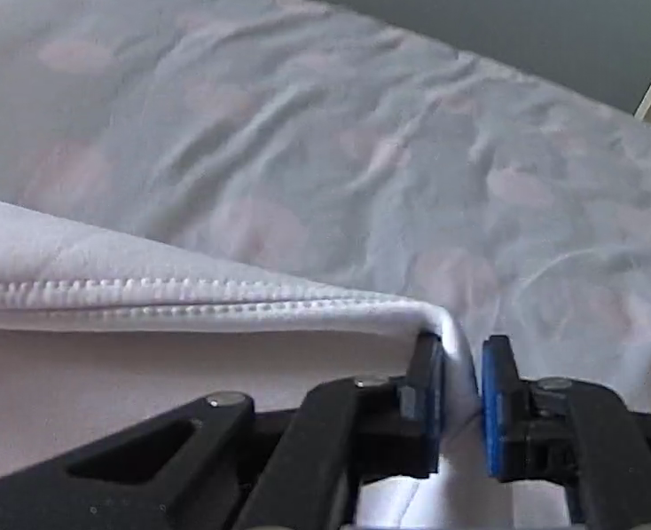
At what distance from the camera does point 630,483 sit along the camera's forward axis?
2.57 inches

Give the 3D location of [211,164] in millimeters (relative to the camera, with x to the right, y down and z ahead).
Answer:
(-90, -75, 507)

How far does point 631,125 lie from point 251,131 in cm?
61.4

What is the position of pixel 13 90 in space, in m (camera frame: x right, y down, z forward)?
(-0.266, -0.134, 0.496)

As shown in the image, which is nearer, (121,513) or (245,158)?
(121,513)

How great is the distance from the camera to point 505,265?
51.5 cm

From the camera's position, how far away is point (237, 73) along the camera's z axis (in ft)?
2.081

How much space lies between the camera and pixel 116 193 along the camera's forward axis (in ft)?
1.468

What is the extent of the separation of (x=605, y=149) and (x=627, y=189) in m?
0.092

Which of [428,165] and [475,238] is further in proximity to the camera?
[428,165]

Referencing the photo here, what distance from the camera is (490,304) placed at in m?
0.472

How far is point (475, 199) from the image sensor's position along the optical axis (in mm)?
585

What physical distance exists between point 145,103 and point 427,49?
0.454 m

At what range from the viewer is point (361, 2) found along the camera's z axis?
156.7 centimetres

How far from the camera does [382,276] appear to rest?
46.5 centimetres

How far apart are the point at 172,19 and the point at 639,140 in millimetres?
648

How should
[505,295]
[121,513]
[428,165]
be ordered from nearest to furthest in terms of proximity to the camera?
[121,513]
[505,295]
[428,165]

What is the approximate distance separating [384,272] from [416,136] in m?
0.227

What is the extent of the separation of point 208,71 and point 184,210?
0.223m

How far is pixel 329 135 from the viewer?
59.3 centimetres

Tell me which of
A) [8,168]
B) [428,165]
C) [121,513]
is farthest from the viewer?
[428,165]

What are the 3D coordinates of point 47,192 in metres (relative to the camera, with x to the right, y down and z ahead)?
(-0.193, -0.044, 0.426)
